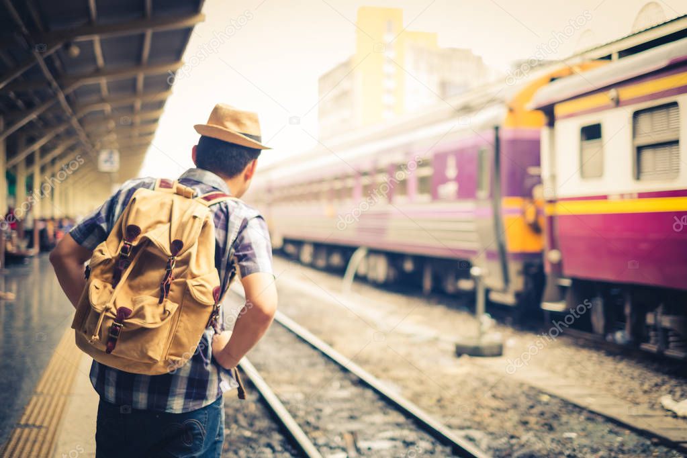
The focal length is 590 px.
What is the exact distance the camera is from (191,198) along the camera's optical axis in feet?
5.03

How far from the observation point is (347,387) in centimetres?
516

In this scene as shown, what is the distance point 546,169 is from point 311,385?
12.8ft

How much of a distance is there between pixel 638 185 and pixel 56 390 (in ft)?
17.2

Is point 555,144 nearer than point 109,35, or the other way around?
point 555,144

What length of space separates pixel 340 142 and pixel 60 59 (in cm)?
621

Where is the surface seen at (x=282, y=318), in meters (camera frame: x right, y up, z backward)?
(-0.87, -1.27, -8.33)

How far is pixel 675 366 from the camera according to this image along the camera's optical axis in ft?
18.1

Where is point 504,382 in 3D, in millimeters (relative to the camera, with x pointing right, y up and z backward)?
(1457, -1393, -5336)

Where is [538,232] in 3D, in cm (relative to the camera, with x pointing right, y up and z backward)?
(253, -4, -762)

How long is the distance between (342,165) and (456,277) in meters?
4.79

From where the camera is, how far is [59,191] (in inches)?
969

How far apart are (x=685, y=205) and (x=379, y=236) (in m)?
6.97

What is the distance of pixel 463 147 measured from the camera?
8633 millimetres

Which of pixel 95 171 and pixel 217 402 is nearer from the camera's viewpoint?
pixel 217 402

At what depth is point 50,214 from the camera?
24500 mm

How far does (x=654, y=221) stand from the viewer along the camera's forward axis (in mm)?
5180

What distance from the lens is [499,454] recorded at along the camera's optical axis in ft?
12.1

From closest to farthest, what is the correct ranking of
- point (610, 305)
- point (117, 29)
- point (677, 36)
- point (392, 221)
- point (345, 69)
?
point (677, 36)
point (610, 305)
point (117, 29)
point (392, 221)
point (345, 69)

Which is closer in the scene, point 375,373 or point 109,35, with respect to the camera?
point 375,373

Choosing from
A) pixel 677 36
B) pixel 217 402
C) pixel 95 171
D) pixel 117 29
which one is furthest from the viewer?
pixel 95 171

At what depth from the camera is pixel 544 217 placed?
7359 mm

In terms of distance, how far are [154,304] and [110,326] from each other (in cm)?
11
